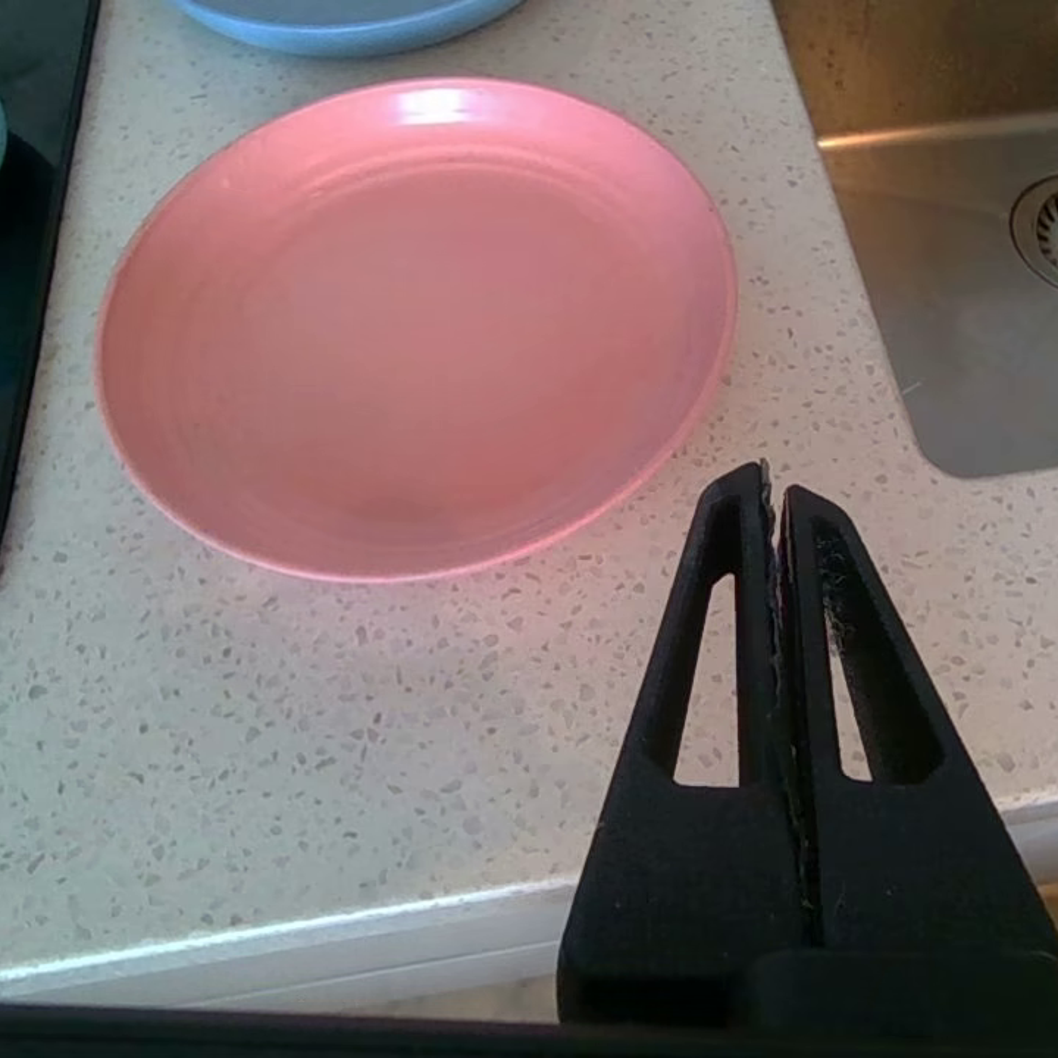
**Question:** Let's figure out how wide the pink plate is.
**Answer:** That'd be about 19.4 centimetres.

